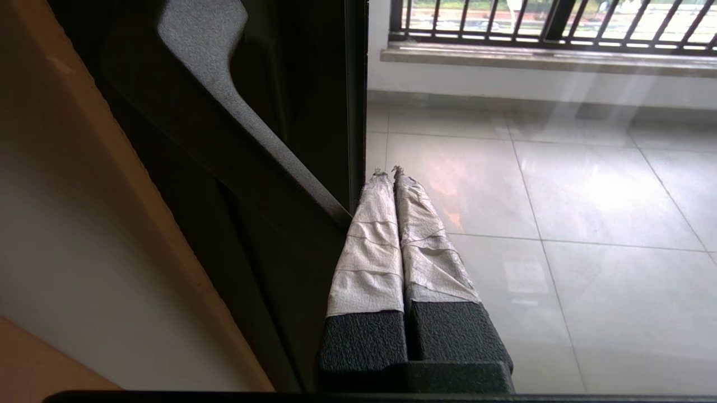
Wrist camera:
depth at point (x=555, y=361) - 1.1 m.
real distance point (x=420, y=68) to point (x=555, y=361) - 1.4 m.
more distant of point (x=524, y=141) / point (x=498, y=292) - Point (x=524, y=141).
farther from viewpoint point (x=609, y=287) vs point (x=450, y=18) - Point (x=450, y=18).
point (x=420, y=68) depth (from camera) - 1.8 m.
point (x=528, y=166) camera range - 1.6 m.
straight-line distance point (x=450, y=18) to point (x=528, y=166) - 0.9 m.
est. distance point (x=524, y=141) to point (x=609, y=287) - 0.7 m.
